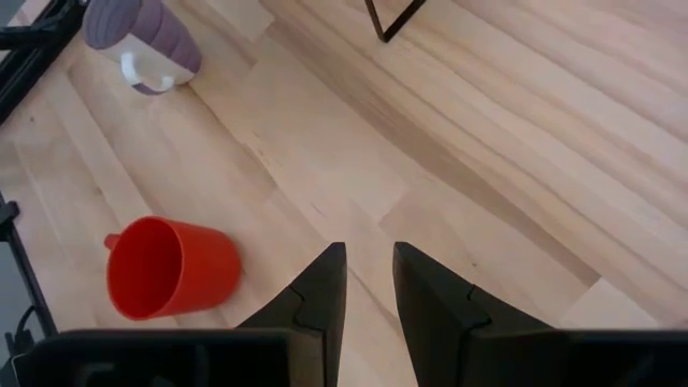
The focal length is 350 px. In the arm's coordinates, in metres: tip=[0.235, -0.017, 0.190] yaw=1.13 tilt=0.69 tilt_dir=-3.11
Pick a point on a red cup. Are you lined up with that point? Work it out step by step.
Red cup: at (167, 270)
Going straight down, the gripper lands at: (439, 271)
Error right in the picture ≈ -0.262 m
Error up in the picture ≈ 0.002 m
Picture right, in the arm's axes = (cos(yaw), sin(yaw)) = (cos(1.13), sin(1.13)) = (0.427, 0.904)
Picture up, in the arm's axes = (-sin(yaw), cos(yaw)) = (-0.904, 0.427)
Move = error right · picture right + error up · picture up = -0.262 · (0.427, 0.904) + 0.002 · (-0.904, 0.427) = (-0.114, -0.236) m
Target = tip + move = (0.235, -0.017) + (-0.114, -0.236) = (0.121, -0.253) m
Length of the move = √((-0.114)² + (-0.236)²) = 0.262 m
Lined up (within 0.02 m)? 0.262 ≥ 0.02, so no
